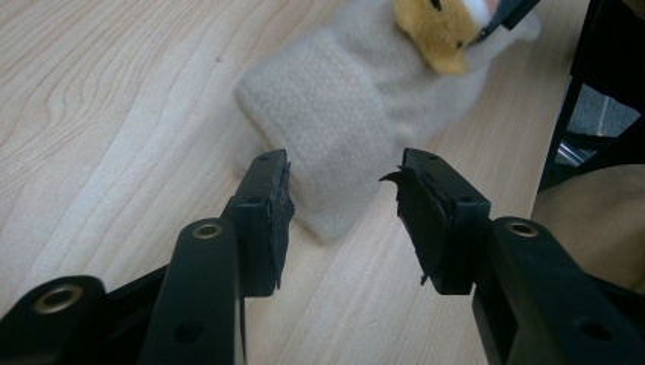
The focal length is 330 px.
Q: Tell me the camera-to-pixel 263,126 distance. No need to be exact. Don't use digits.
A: fourteen centimetres
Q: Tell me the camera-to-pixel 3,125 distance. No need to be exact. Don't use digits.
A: sixteen centimetres
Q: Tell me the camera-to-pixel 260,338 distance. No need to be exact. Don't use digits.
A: sixteen centimetres
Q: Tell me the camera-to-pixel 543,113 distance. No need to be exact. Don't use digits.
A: twenty-seven centimetres
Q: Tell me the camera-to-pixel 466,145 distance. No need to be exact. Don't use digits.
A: twenty-four centimetres
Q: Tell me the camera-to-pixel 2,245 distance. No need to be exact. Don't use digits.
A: fifteen centimetres
